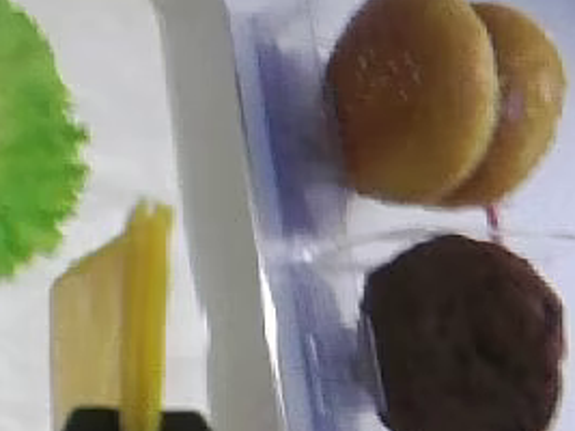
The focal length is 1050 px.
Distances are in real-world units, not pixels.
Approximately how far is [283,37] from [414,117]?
98 millimetres

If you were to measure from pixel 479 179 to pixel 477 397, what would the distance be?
8.7cm

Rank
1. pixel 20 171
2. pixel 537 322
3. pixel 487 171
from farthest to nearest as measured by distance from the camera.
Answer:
pixel 487 171, pixel 537 322, pixel 20 171

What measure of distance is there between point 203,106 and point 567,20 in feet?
1.232

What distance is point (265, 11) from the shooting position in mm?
477

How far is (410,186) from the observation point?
430mm

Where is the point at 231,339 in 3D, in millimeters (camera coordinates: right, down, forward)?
(-20, 46, 388)

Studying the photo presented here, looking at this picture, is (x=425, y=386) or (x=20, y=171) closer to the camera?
(x=20, y=171)

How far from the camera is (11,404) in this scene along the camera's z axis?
31.8 centimetres

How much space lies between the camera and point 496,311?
0.411m

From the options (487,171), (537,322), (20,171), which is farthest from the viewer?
(487,171)

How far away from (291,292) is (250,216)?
5.9 cm

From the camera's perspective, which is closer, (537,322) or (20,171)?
(20,171)

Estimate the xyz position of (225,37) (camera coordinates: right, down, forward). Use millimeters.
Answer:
(-24, -69, 412)

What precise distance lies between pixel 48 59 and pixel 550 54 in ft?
0.663

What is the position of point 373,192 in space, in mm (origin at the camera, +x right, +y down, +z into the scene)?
(35, -9, 446)

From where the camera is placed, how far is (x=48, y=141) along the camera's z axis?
353mm

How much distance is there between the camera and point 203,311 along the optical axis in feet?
1.278

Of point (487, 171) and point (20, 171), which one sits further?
point (487, 171)

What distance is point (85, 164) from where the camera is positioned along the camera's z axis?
1.187 ft

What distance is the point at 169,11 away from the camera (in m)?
0.417

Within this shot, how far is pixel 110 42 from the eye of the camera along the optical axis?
0.394 meters

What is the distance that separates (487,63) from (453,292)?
0.287ft
